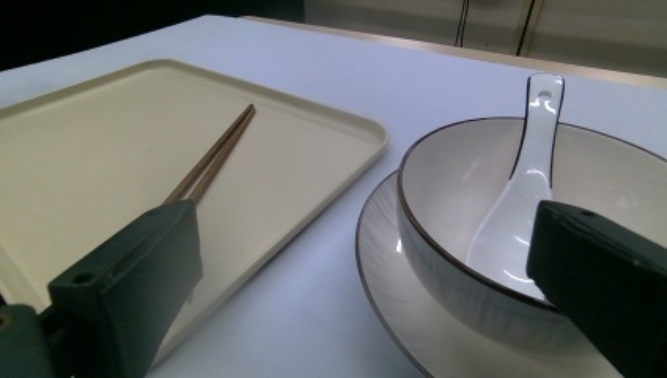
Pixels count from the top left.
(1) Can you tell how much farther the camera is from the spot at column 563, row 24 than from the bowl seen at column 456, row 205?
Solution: approx. 40.9 in
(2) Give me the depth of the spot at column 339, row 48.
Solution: approx. 19.7 in
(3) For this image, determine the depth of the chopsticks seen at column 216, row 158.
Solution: approx. 11.5 in
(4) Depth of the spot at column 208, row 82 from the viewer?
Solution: approx. 16.5 in
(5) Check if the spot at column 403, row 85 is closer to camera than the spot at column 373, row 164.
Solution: no
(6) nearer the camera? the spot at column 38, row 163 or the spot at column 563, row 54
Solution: the spot at column 38, row 163
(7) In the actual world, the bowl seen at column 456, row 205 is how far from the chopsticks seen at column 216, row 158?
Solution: approx. 8.1 in
